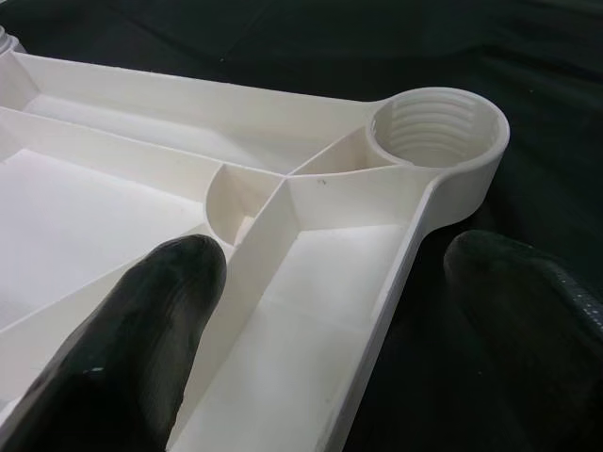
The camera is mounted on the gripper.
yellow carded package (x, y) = No yellow carded package in view
